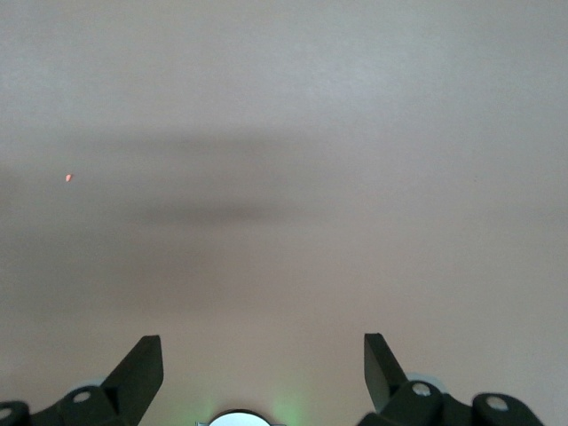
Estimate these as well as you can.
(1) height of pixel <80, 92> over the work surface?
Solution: Around 0.000 m.
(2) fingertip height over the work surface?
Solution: Around 0.404 m.
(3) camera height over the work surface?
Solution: Around 0.542 m.
